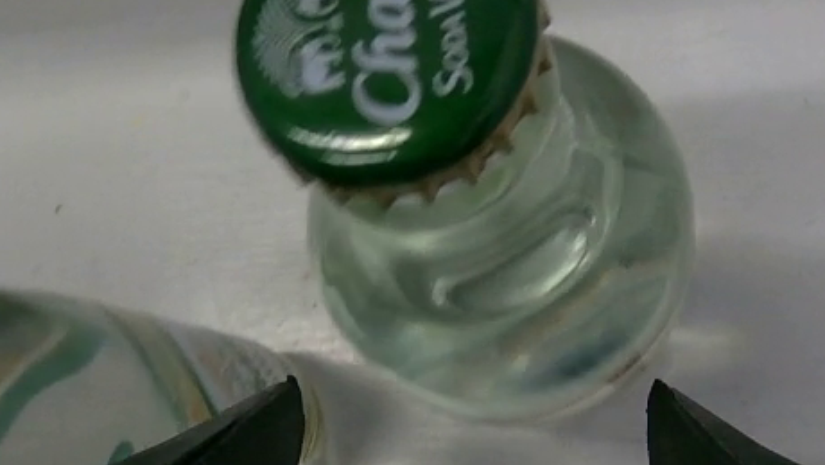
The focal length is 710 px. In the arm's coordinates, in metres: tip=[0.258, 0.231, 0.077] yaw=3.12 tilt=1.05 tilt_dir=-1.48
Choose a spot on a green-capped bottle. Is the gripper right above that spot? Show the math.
Green-capped bottle: pixel (501, 259)
Spot straight below the gripper: (472, 405)
Offset right in the picture ≈ 0.020 m
Offset up in the picture ≈ 0.015 m
Picture right, in the arm's axes = (cos(yaw), sin(yaw)) = (cos(3.12), sin(3.12)) = (-1.000, 0.022)
Picture up, in the arm's axes = (-sin(yaw), cos(yaw)) = (-0.022, -1.000)
Move = offset right * picture right + offset up * picture up = 0.020 * (-1.000, 0.022) + 0.015 * (-0.022, -1.000) = (-0.020, -0.015) m
New position = tip + move = (0.258, 0.231) + (-0.020, -0.015) = (0.238, 0.216) m
Length of the move = sqrt((-0.020)^2 + (-0.015)^2) = 0.025 m
Lined up (within 0.02 m)? 0.025 >= 0.02, so no
